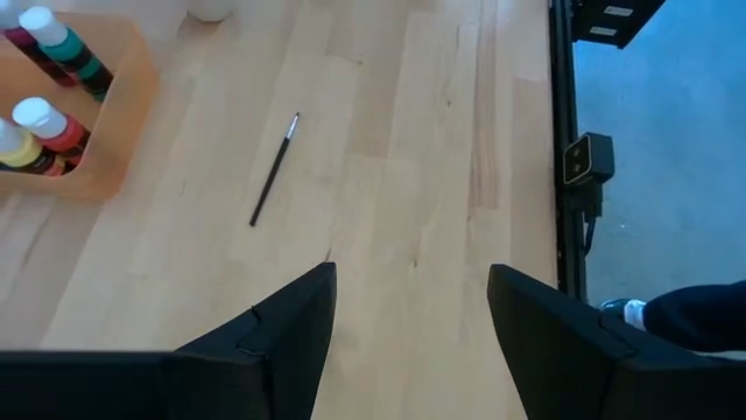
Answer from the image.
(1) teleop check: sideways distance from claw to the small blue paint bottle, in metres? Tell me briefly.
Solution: Just about 0.313 meters left.
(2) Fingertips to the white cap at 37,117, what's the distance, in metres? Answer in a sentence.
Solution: It's 0.359 meters.
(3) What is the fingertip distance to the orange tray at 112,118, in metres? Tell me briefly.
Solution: Around 0.383 meters to the orange tray.
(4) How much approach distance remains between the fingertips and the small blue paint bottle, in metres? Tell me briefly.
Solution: Roughly 0.295 meters.
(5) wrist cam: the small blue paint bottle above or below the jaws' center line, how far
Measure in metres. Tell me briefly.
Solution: 0.083 meters up in the wrist view.
